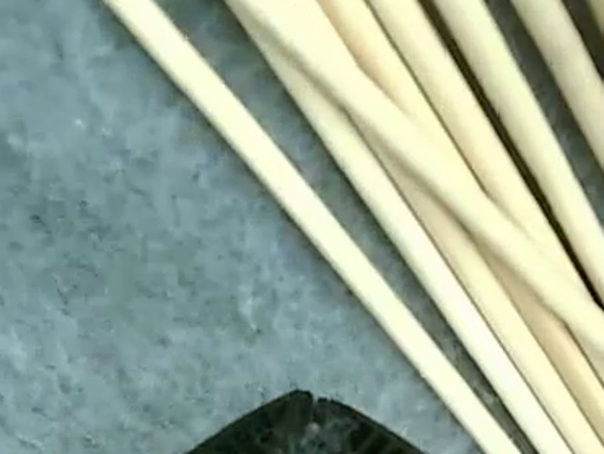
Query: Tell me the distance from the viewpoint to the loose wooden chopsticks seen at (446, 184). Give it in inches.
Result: 4.5 in
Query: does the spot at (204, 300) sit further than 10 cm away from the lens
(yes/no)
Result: Yes
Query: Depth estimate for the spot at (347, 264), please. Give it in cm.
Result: 12.6 cm
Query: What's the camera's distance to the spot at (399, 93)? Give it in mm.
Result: 112 mm
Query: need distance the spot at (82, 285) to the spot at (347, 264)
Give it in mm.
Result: 50 mm
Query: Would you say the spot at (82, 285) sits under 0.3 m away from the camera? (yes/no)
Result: Yes
